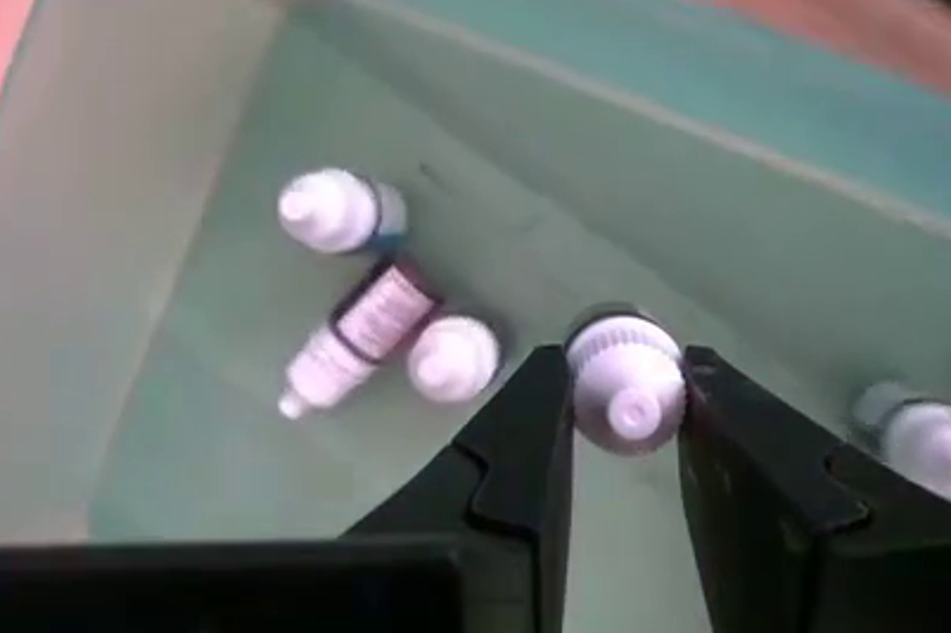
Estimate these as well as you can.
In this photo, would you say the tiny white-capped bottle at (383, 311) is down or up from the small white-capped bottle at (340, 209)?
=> Down.
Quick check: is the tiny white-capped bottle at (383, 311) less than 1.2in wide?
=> Yes.
